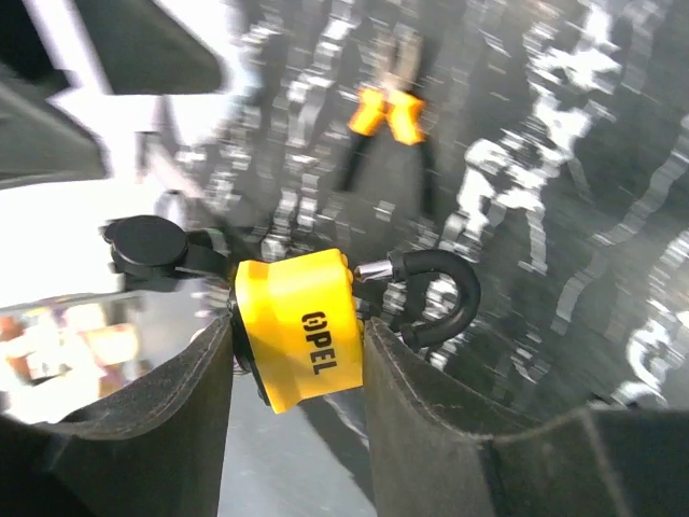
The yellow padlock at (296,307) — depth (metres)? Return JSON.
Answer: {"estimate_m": 0.137}
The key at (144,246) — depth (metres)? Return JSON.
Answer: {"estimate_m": 0.147}
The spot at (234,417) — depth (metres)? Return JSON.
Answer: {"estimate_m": 0.639}
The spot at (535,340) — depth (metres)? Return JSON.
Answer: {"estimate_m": 0.308}
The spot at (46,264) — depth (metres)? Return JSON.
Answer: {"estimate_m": 0.471}
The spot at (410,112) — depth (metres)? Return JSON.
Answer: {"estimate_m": 0.347}
